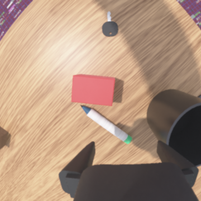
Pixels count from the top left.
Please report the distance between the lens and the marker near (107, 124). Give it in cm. ~24.6 cm
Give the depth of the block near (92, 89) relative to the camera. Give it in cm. ~20.0 cm
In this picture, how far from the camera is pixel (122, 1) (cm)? ~21.4 cm
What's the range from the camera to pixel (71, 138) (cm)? ~27.2 cm
